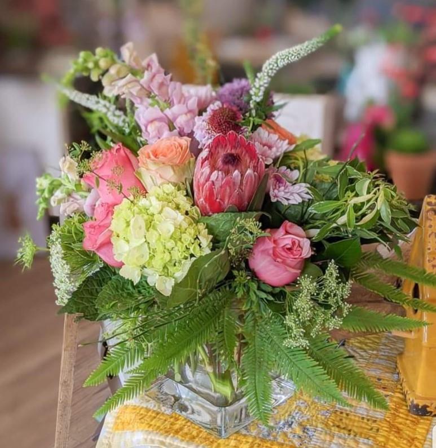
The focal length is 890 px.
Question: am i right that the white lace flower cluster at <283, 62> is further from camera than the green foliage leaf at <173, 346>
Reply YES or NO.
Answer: YES

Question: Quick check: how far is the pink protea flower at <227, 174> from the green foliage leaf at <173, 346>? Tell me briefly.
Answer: About 18.7 cm, straight-line.

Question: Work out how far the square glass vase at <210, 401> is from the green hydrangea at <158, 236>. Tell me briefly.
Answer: 23.4 cm

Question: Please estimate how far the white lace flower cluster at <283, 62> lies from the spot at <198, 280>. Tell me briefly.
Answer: Straight line: 32.9 cm.

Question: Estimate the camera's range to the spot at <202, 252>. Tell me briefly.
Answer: Somewhere near 93.6 cm.

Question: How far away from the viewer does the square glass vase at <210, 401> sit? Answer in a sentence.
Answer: It's roughly 104.4 cm from the lens.

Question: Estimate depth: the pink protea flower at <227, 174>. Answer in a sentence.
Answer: It's roughly 93.4 cm from the lens.

